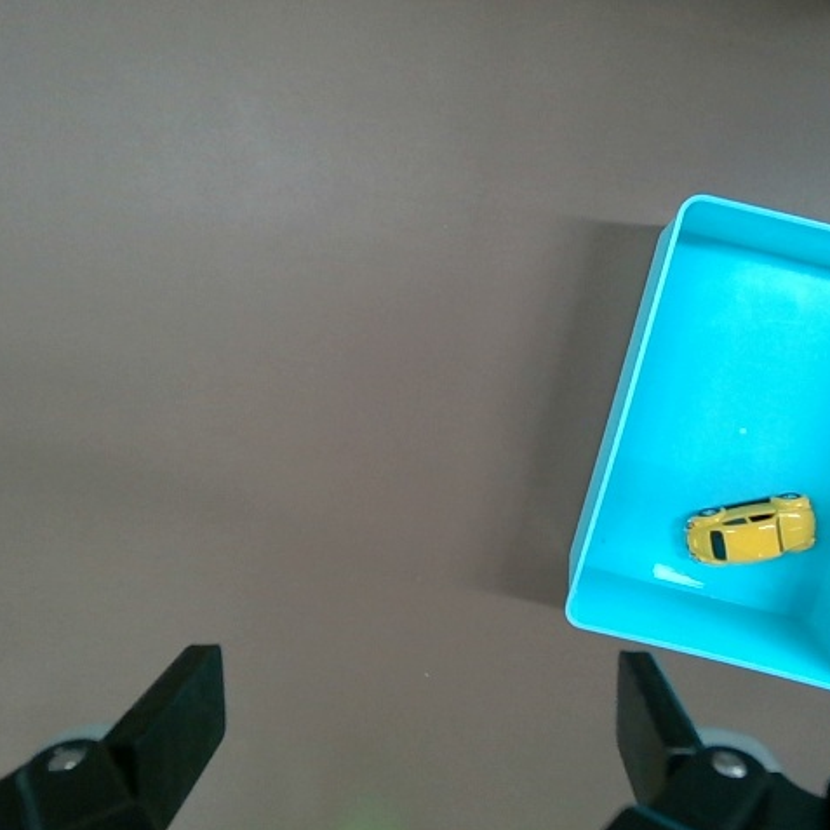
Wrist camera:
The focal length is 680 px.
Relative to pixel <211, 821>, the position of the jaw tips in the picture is higher.
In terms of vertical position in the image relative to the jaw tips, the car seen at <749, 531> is further up.
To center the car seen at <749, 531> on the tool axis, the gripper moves 0.240 meters to the right and 0.074 meters down.
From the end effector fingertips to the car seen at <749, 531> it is 0.448 meters.
